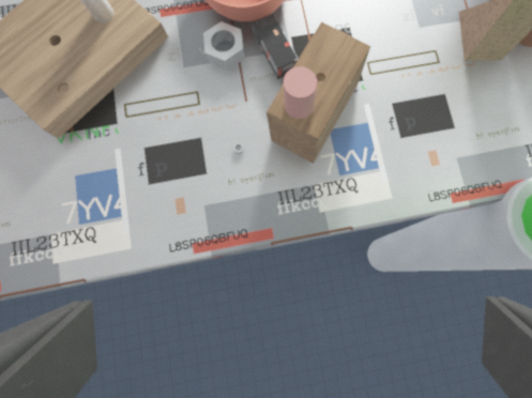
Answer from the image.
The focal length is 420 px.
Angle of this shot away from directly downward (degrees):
10
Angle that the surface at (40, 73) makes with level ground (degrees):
0
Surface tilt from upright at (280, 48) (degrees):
90
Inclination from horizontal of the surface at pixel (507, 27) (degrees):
90
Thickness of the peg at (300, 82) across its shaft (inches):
1
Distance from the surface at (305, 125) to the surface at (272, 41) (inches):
5
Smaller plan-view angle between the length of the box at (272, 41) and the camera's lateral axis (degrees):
64
